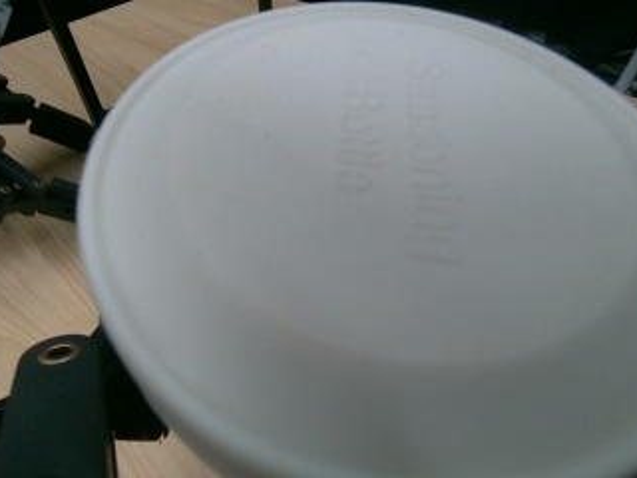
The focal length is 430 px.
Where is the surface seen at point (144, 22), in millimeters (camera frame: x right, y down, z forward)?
(-181, -224, 433)

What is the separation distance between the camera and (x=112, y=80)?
0.352 m

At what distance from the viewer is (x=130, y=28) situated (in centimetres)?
42.3

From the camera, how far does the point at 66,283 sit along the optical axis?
240 millimetres

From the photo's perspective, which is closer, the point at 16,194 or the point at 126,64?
the point at 16,194

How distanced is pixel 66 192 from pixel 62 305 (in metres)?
0.066

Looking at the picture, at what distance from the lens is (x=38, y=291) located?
23.6cm

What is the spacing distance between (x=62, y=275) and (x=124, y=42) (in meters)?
0.265

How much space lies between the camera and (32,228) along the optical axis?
266 millimetres

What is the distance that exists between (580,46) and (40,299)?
2.051 metres

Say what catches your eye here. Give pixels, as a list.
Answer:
- white lid (391, 230)

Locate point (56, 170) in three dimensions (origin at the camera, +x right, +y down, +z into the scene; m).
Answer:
(-0.198, -0.052, 0.311)

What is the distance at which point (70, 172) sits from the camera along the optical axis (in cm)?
31.0

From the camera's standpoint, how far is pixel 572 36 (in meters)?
1.748

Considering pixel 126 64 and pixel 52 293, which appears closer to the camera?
pixel 52 293

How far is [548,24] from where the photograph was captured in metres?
1.791

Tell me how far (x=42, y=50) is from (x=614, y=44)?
1914mm
